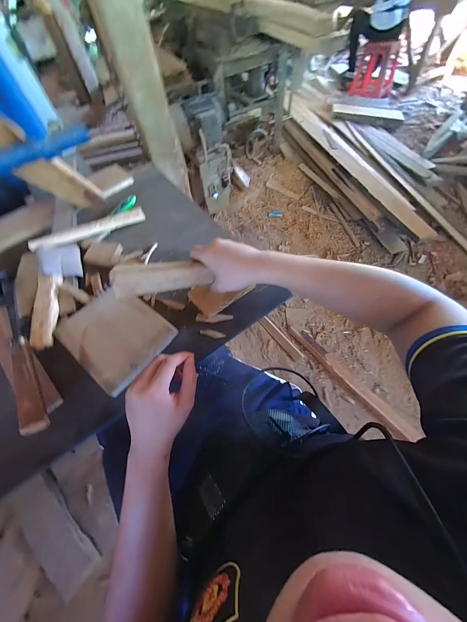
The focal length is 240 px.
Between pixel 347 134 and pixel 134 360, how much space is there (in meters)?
2.281

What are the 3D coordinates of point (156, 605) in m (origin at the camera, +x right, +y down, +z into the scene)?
(-0.090, 0.342, 0.281)

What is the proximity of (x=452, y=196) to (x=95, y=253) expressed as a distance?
1998mm

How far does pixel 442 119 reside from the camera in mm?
1822

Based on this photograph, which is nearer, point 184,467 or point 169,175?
point 184,467

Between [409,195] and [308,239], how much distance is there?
2.284ft

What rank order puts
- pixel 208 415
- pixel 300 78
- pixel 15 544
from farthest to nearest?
pixel 300 78, pixel 15 544, pixel 208 415

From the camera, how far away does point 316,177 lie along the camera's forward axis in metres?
1.705

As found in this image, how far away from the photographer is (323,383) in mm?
1095

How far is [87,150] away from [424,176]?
7.105 ft

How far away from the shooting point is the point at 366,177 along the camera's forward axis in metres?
1.440

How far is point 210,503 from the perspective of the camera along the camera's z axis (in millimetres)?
343

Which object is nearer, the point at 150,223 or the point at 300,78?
the point at 150,223

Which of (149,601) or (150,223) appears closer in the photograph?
(149,601)

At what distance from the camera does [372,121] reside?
1870mm

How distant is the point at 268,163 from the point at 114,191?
4.941ft

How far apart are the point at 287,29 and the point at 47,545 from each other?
230.8cm

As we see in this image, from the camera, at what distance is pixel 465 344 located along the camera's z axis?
0.796 feet

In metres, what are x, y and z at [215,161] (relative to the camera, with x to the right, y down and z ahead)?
(-0.096, -0.822, 1.327)

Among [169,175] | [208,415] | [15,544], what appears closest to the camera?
[208,415]

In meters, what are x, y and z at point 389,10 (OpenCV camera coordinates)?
(1.079, -2.082, 1.677)

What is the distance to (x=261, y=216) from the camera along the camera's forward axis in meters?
1.662

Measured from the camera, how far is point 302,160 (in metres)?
1.744
